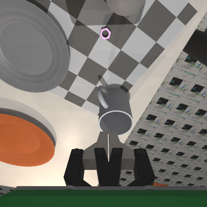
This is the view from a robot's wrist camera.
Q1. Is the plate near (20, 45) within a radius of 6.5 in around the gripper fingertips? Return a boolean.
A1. false

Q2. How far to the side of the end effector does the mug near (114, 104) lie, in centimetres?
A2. right 1.7 cm

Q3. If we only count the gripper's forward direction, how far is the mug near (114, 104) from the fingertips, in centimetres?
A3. 17.0 cm

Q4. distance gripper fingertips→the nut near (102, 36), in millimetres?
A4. 232 mm

